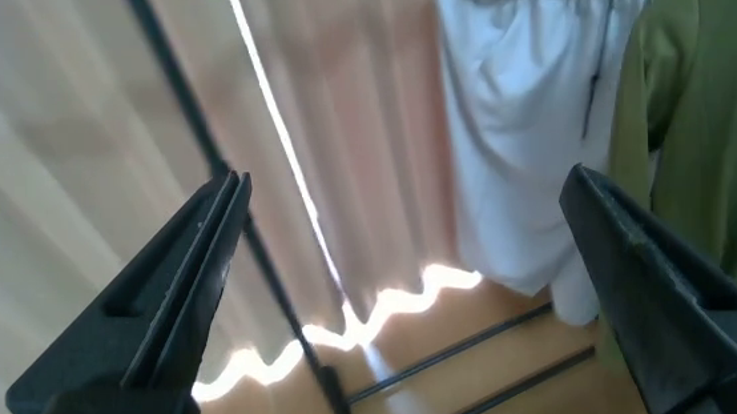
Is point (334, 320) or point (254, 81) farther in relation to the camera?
point (334, 320)

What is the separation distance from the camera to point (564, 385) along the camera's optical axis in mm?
1014

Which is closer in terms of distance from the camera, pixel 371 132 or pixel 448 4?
pixel 448 4

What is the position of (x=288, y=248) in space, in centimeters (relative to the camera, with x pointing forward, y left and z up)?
(97.4, 18.0, -9.0)

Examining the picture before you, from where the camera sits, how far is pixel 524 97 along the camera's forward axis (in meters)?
0.636

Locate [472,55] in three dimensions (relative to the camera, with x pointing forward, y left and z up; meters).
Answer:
(0.642, -0.157, 0.229)

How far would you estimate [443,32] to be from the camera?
649mm

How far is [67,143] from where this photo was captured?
704 millimetres

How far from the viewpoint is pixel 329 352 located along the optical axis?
3.828 feet

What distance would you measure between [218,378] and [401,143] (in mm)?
792

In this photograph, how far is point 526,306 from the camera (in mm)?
1175

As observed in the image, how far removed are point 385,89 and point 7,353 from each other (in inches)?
36.82

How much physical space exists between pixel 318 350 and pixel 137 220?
0.585 metres

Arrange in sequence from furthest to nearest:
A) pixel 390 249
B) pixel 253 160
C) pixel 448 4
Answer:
pixel 390 249 > pixel 253 160 > pixel 448 4

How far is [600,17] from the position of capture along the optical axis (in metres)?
0.542

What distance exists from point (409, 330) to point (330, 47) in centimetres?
77.3

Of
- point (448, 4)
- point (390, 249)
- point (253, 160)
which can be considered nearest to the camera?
point (448, 4)

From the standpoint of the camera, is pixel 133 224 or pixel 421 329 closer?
pixel 133 224

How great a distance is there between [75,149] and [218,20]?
0.324 metres

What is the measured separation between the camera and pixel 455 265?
1221 millimetres

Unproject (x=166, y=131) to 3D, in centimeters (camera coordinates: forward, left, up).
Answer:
(74.0, 34.6, 13.2)

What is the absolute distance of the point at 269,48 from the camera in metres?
0.704

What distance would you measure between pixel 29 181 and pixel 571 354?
1.190 m
